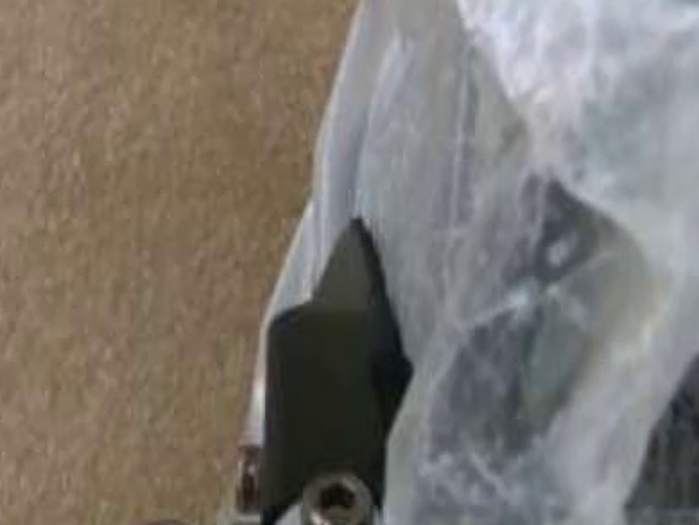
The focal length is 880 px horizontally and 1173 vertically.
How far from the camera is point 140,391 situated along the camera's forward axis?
360 millimetres

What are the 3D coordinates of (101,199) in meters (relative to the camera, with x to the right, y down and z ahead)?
(-0.107, -0.020, 0.373)

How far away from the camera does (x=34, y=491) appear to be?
35.2cm

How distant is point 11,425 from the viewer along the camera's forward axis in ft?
1.169

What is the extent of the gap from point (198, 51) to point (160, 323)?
0.092 m

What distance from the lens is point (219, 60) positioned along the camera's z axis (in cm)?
38.4

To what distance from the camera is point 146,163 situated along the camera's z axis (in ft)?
1.234

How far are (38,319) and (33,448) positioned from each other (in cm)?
4.1

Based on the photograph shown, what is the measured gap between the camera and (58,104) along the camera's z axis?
1.247ft

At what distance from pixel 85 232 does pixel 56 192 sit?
19mm

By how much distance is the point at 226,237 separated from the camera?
0.371 metres

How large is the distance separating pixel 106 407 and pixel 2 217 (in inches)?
3.09

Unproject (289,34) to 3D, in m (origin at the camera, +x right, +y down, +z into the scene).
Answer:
(-0.027, -0.075, 0.387)

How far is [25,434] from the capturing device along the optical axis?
0.356 m

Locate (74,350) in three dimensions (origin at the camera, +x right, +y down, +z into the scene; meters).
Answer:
(-0.116, 0.028, 0.362)

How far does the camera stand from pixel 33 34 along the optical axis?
1.265 feet
